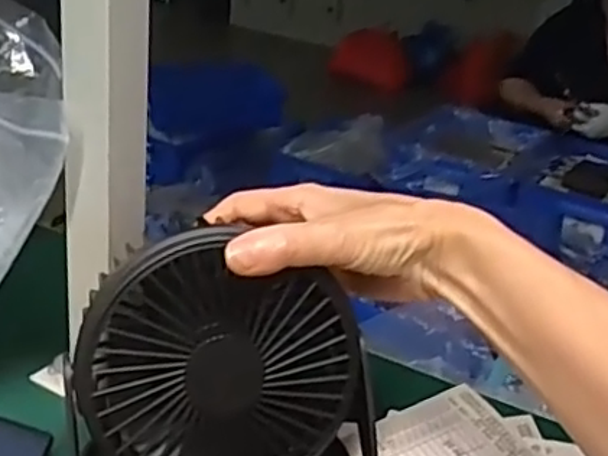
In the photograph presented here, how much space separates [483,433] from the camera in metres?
0.440

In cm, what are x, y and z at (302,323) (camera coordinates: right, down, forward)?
(-0.1, 4.4, 36.6)

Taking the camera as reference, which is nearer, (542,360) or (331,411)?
(542,360)

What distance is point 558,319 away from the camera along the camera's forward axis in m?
0.331

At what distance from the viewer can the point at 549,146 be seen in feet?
6.964

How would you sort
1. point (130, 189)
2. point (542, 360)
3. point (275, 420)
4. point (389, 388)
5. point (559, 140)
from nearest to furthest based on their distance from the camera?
point (542, 360) → point (275, 420) → point (130, 189) → point (389, 388) → point (559, 140)

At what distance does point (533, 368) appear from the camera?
13.36 inches

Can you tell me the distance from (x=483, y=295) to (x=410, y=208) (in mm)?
50

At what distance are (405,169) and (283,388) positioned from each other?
1610mm

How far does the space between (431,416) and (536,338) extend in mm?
135

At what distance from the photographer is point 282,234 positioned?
1.120 ft

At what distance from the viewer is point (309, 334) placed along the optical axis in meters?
0.368

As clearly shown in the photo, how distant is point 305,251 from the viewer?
347 millimetres

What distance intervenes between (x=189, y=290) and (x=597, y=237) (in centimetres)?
152.5

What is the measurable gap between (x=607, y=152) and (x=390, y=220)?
73.07 inches

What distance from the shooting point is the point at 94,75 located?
14.64 inches

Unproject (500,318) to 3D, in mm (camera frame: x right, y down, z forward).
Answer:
(83, 39, 349)

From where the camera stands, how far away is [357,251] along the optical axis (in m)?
0.356

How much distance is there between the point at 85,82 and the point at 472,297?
0.202 meters

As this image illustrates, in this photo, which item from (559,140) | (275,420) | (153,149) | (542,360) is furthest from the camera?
(153,149)

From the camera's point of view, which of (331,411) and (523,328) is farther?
(331,411)

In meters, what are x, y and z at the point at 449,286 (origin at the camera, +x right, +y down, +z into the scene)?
(0.065, 0.027, 0.368)

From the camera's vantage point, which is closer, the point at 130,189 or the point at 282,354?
the point at 282,354
